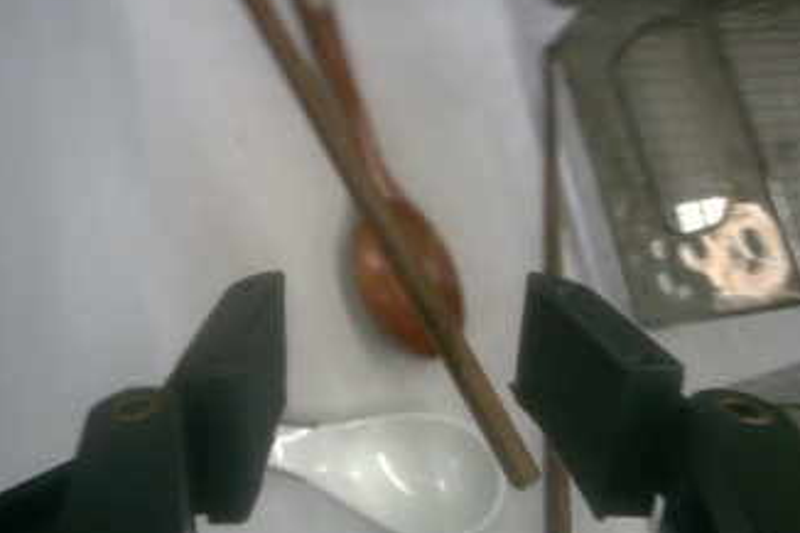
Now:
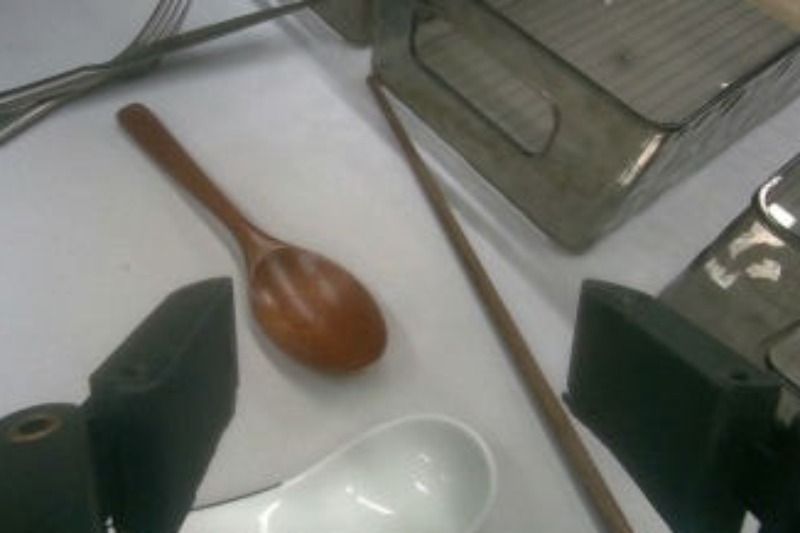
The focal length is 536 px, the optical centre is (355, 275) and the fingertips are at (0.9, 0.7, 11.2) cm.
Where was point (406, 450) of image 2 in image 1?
[437, 446]
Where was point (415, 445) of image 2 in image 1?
[447, 446]
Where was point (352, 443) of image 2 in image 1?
[391, 416]
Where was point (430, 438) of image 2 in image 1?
[463, 447]
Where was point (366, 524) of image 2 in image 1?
[383, 493]
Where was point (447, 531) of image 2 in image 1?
[446, 529]
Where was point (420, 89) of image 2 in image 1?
[595, 86]
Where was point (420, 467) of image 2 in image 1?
[445, 467]
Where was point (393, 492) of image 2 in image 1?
[415, 477]
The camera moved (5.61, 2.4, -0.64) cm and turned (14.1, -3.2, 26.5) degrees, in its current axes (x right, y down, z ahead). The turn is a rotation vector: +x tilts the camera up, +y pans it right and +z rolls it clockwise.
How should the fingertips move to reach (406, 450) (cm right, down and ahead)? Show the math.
Same point in image 1: (437, 446)
Lens distortion: small
Without the rotation = (437, 446) rotated by (-14.1, 3.2, -26.5) degrees = (586, 534)
Shift in x = 586 - 406 = 180 px
Pixels from centre = 586 - 355 = 231 px
Depth = (focal length · move right - pixels from centre · move ahead) / shift = (536 · 5.61 - 231 · (-0.64)) / 180 = (3006.96 - (-147.84)) / 180 = 3154.8 / 180 = 17.5 cm
Right of the camera = (x - centre x) · depth / focal length = (406 - 355) · 17.5 / 536 = 1.7 cm
Down from the camera = (y - centre y) · depth / focal length = (450 - 275) · 17.5 / 536 = 5.7 cm
From the fingertips = (right, down, depth) - fingertips = (1.7, 5.7, 17.5) - (0.9, 0.7, 11.2) = (0.8, 5.0, 6.3) cm
Is that point where the fingertips would close? no
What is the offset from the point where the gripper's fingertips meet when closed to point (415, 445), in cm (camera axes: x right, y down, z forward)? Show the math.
Same point in image 1: (447, 446)
Lens distortion: small
Without the rotation = (447, 446) rotated by (-14.1, 3.2, -26.5) degrees = (596, 529)
Shift in x = 596 - 415 = 181 px
Pixels from centre = 596 - 355 = 241 px
Depth = (focal length · move right - pixels from centre · move ahead) / shift = (536 · 5.61 - 241 · (-0.64)) / 181 = (3006.96 - (-154.24)) / 181 = 3161.2 / 181 = 17.5 cm
Right of the camera = (x - centre x) · depth / focal length = (415 - 355) · 17.5 / 536 = 2.0 cm
Down from the camera = (y - centre y) · depth / focal length = (445 - 275) · 17.5 / 536 = 5.6 cm
From the fingertips = (right, down, depth) - fingertips = (2.0, 5.6, 17.5) - (0.9, 0.7, 11.2) = (1.1, 4.9, 6.3) cm
Is that point where the fingertips would close? no
